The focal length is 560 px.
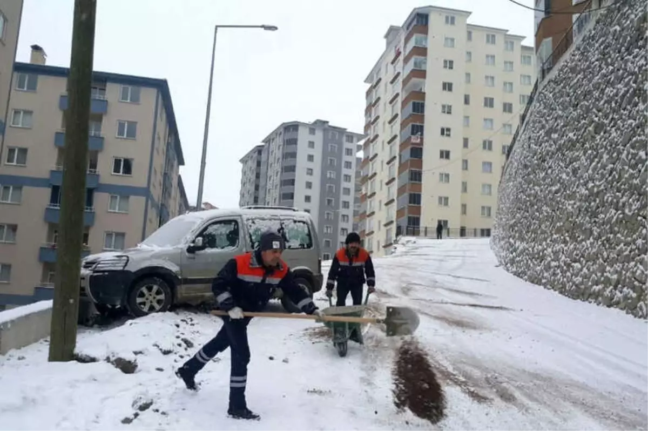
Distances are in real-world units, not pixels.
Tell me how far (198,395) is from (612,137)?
11.0m

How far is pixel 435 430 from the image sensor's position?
5168 mm

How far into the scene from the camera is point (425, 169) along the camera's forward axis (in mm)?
60719

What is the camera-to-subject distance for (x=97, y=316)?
31.1ft

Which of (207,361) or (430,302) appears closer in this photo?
(207,361)

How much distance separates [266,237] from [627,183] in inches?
363

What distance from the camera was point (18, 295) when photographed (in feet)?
123

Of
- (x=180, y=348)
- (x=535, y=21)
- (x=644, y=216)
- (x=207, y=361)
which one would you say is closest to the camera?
(x=207, y=361)

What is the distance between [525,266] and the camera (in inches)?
742

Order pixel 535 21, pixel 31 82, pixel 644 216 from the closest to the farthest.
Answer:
pixel 644 216 → pixel 535 21 → pixel 31 82

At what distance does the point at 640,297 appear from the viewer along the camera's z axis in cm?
1054

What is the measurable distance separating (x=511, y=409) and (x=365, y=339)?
10.4ft

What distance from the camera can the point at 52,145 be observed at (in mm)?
40406

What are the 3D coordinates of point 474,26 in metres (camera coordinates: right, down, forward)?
(17.82, -22.28, 66.25)

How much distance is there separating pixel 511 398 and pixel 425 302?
709 centimetres

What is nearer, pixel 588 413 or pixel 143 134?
pixel 588 413

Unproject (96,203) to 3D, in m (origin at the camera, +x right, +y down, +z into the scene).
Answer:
(-16.36, -0.84, 40.44)

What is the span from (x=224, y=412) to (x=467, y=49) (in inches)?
2613

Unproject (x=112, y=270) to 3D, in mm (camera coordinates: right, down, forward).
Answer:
(-3426, 897, 9094)

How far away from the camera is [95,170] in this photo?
41.0 meters

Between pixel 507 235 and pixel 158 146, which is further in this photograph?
pixel 158 146

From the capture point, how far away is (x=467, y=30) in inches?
2591

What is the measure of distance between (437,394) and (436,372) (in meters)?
0.87
